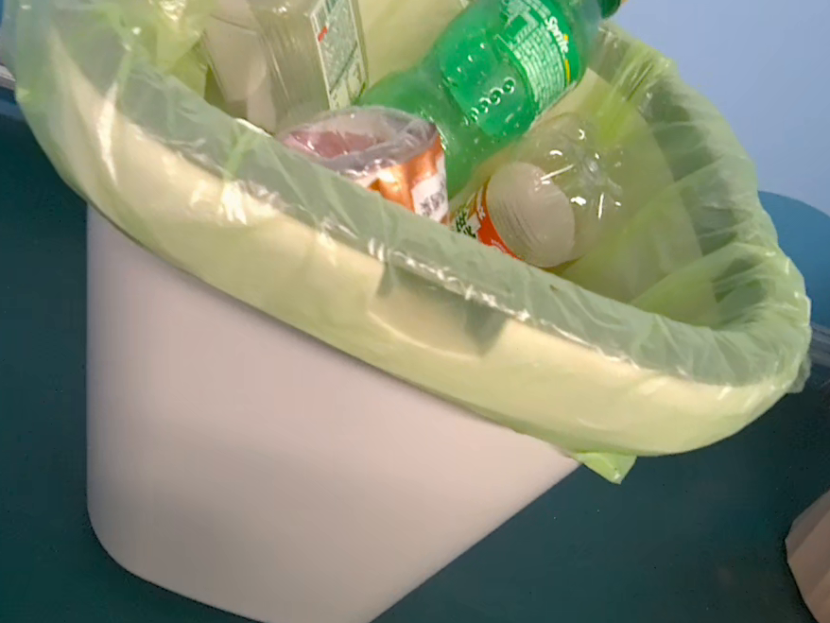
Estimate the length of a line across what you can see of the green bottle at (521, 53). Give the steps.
True size ≈ 5.6 cm
Edge pixels: (474, 0), (560, 98)
Size in pixels = √((560 - 474)² + (98 - 0)²) = 130 px
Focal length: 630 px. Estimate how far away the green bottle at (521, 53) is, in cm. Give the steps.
Distance = focal length · true size / size in pixels = 630 · 5.6 / 130 = 27.1 cm
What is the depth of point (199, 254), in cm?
15.3
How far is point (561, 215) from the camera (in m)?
0.307
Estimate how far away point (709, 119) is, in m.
0.285
